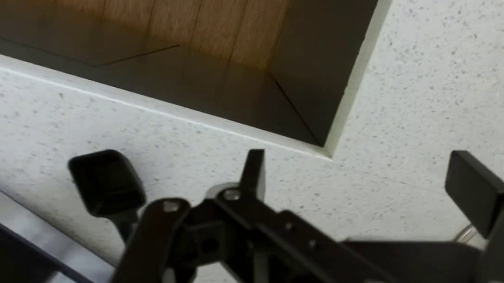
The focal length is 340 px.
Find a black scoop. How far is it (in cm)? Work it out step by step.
Position in the image: (106, 183)
Opposite edges: (85, 207), (141, 181)
Apparent size = √((141 − 85)² + (207 − 181)²) = 62 px
Actual size ≈ 4.7 cm
Distance from the camera = focal length × actual size / apparent size = 340 × 4.7 / 62 = 25.8 cm
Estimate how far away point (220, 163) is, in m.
0.293
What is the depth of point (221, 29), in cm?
113.8
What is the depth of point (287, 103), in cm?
63.6
